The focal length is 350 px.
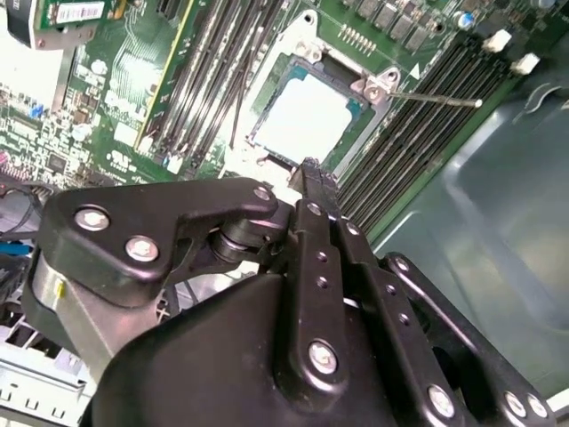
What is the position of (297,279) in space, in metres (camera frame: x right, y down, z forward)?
(0.003, 0.015, 0.080)

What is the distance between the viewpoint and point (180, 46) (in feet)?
0.572

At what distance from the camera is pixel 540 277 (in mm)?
137

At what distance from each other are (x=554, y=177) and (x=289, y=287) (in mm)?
142

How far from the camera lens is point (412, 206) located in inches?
9.34

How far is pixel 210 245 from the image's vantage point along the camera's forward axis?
0.110m

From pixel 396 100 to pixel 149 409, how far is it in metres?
0.201

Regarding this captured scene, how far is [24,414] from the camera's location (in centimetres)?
25.6

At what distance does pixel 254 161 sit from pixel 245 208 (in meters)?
0.126

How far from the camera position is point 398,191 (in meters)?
0.235

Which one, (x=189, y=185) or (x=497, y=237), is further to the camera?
(x=497, y=237)

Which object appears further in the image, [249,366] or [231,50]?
[231,50]

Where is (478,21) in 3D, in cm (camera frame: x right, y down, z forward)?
(10.1, -9.8, 18.0)

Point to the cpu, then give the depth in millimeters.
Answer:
(307, 119), 207 millimeters

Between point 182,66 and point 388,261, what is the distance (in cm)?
15.2

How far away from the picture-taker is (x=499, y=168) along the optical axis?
0.186m

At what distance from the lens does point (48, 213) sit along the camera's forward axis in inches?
2.61

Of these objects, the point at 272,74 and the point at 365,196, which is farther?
the point at 365,196
